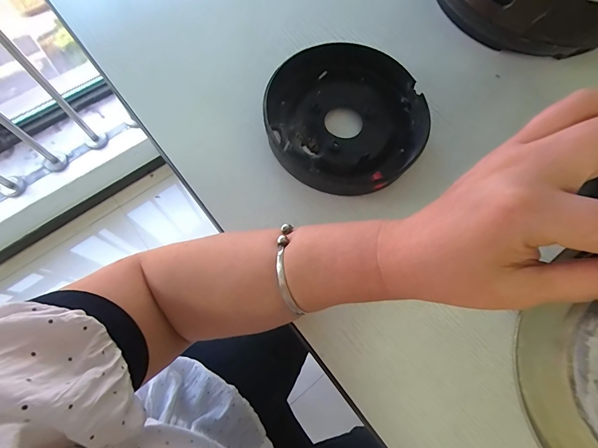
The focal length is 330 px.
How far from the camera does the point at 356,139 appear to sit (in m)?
0.322

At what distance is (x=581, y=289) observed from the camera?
137 millimetres

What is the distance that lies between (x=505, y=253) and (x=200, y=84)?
3.611 feet

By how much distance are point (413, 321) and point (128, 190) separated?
3.551 feet

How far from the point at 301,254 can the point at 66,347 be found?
0.470 ft

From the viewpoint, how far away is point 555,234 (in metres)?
0.126

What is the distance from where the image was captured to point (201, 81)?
1.071m

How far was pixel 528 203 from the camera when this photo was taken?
0.127 meters

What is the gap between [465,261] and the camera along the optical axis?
0.147m

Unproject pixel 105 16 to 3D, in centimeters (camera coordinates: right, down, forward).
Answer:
(-32.4, -34.7, 55.6)

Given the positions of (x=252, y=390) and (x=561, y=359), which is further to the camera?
(x=252, y=390)

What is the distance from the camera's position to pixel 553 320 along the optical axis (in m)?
0.167

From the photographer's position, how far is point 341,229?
20.5 cm

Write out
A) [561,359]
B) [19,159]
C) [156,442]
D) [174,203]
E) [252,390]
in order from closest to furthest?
[561,359] → [156,442] → [252,390] → [19,159] → [174,203]

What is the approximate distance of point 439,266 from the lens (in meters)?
0.155

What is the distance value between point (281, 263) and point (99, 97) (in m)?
1.084

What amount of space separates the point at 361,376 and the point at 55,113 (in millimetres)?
1162

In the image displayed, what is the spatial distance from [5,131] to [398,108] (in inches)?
42.53

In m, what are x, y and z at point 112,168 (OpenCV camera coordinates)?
(-0.575, -0.172, 1.022)

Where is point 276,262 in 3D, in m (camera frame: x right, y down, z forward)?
(-0.015, 0.025, 0.215)

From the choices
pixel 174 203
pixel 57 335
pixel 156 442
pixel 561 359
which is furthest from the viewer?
pixel 174 203

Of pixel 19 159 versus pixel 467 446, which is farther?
pixel 19 159

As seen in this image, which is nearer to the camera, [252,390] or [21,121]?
[252,390]
